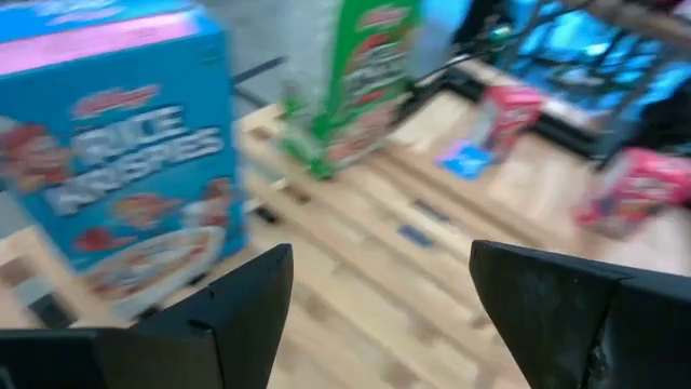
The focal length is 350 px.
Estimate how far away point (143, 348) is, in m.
0.04
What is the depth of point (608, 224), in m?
0.50
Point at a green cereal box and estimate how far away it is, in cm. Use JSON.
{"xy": [351, 37], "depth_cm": 18.6}
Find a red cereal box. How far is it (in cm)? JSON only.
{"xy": [512, 102], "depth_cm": 49.7}
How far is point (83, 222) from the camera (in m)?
0.12
